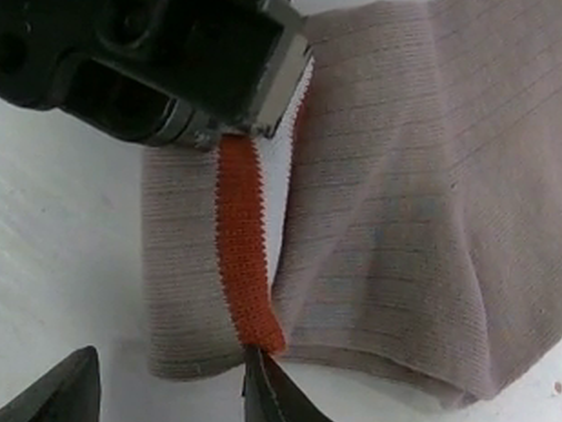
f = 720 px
The camera depth at the spot at column 370, row 221 is 7 inches.
The estimated depth of the spot at column 62, row 242 from the camera is 6 inches.
The spot at column 62, row 242 lies at a distance from the spot at column 179, row 126 of about 4 inches.
